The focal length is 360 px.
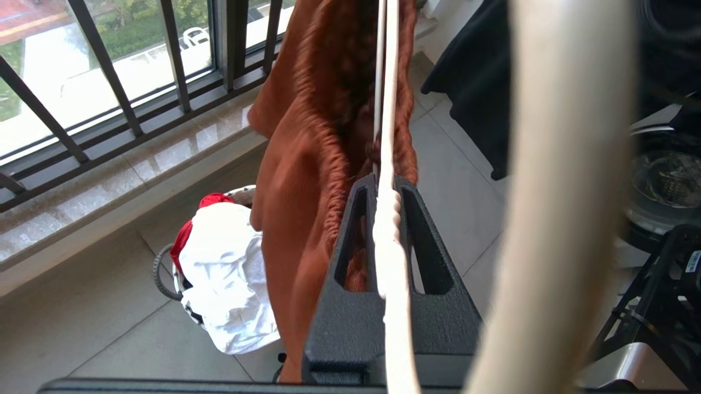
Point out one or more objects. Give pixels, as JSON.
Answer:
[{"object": "laundry basket", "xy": [181, 285]}, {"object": "white cloth", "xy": [224, 273]}]

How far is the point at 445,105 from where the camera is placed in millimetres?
1664
